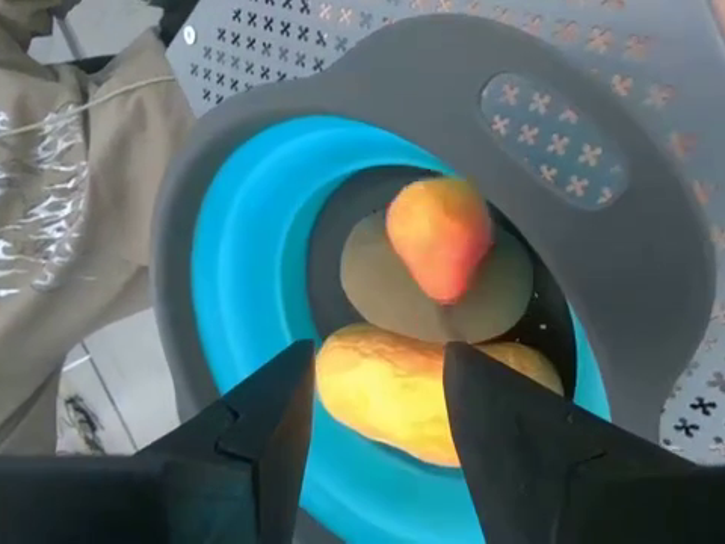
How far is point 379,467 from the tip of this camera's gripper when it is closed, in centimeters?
14.0

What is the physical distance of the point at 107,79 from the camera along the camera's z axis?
656 mm

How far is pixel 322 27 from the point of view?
0.212 metres

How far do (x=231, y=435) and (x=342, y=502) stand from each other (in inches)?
7.26

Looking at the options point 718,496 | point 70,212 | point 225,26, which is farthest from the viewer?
point 70,212

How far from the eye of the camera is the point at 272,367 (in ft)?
0.286

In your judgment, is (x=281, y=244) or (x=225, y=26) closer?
(x=281, y=244)

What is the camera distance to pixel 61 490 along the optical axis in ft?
0.106

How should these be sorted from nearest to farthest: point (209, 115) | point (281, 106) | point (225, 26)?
1. point (281, 106)
2. point (209, 115)
3. point (225, 26)

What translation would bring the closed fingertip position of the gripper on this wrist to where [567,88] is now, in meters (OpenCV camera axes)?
(0.060, -0.078, 0.050)

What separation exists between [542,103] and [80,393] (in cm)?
272.3

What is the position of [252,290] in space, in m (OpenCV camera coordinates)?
(-0.051, 0.009, 0.226)

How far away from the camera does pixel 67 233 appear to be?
574 millimetres

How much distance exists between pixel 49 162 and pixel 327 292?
0.547 metres

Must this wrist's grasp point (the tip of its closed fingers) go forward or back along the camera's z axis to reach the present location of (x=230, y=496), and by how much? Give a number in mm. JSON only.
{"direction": "back", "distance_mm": 59}

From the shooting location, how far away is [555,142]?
168 mm

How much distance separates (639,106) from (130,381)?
233.3cm

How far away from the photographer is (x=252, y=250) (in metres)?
0.219

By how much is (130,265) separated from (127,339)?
5.076 ft

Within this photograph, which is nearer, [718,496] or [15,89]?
[718,496]

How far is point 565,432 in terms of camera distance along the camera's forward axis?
0.214 feet

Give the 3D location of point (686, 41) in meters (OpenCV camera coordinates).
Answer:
(0.090, -0.064, 0.139)

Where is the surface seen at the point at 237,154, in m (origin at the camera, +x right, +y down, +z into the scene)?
(-0.046, -0.043, 0.177)

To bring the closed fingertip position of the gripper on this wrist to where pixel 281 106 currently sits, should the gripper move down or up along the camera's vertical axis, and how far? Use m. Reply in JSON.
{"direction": "up", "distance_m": 0.066}

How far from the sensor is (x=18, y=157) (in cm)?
58.4

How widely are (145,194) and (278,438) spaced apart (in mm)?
648

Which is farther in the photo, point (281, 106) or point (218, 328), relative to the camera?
point (218, 328)
